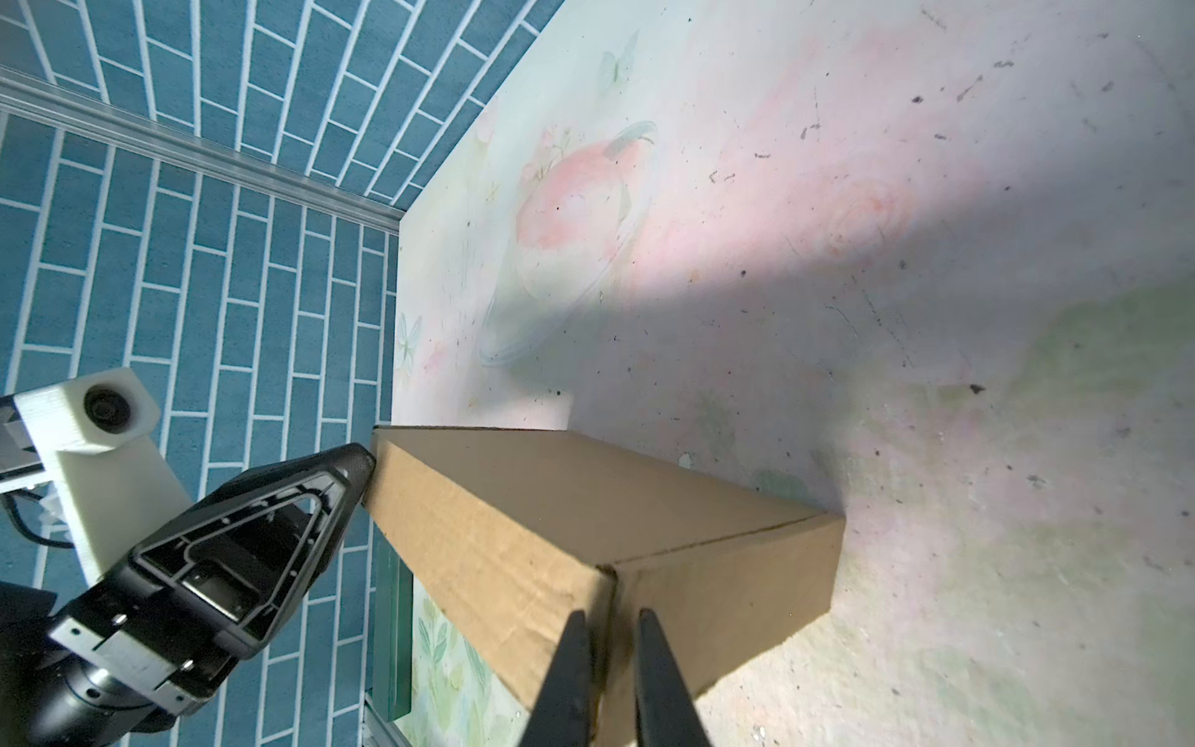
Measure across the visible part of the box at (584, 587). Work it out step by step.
Real span ≈ 18.8 cm
Edge pixels: (375, 522), (772, 646)
Apparent span = √((772 − 375)² + (646 − 522)²) = 416 px
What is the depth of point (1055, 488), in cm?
14.1
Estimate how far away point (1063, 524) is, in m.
0.139
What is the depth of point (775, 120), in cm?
22.7
